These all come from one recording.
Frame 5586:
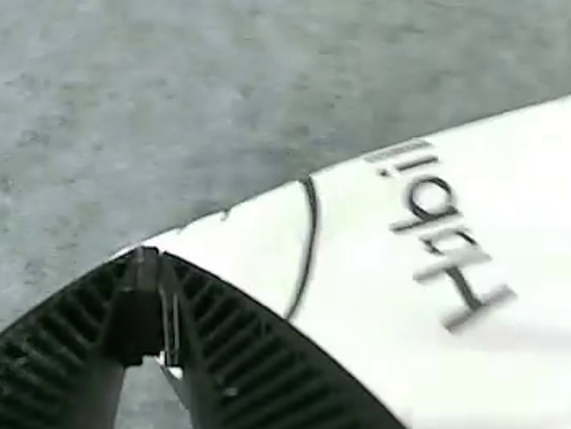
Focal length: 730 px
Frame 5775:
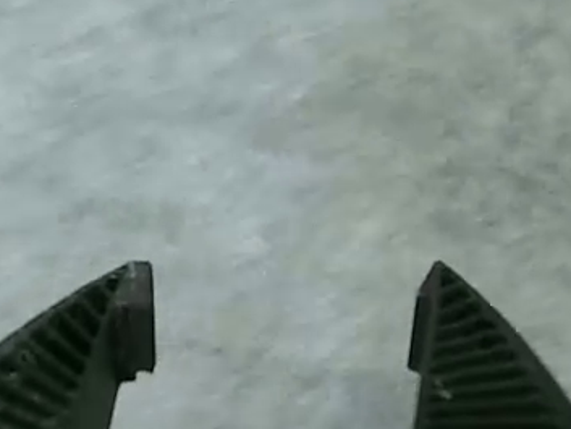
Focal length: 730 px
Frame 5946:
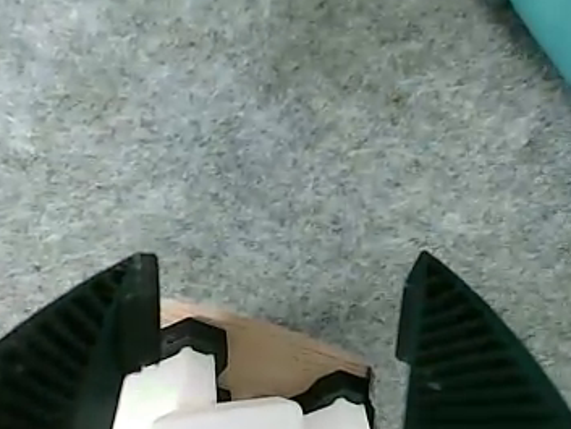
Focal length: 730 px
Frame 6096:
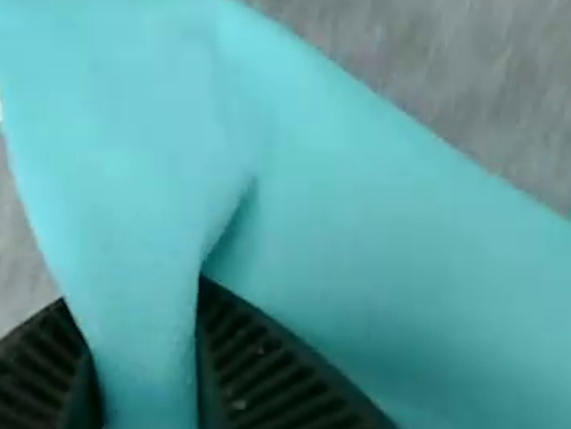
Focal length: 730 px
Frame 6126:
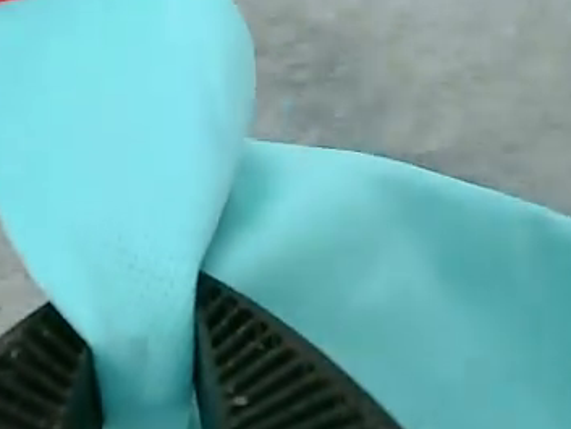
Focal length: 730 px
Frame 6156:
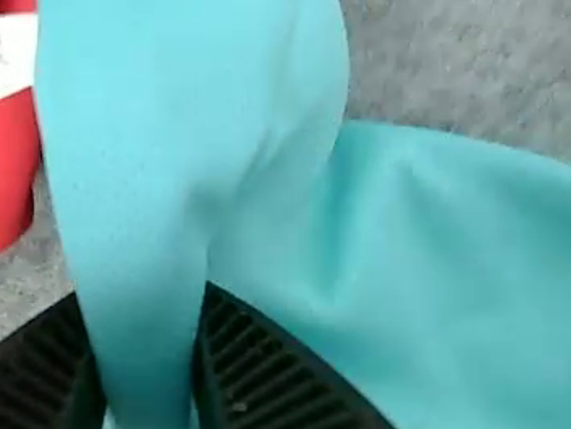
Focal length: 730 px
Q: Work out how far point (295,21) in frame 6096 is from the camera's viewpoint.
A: 171 millimeters
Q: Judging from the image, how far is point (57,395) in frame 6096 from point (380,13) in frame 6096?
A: 117 millimeters
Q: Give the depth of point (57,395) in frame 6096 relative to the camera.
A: 95 millimeters
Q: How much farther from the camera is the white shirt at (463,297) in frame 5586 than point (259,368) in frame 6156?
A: 88 millimeters
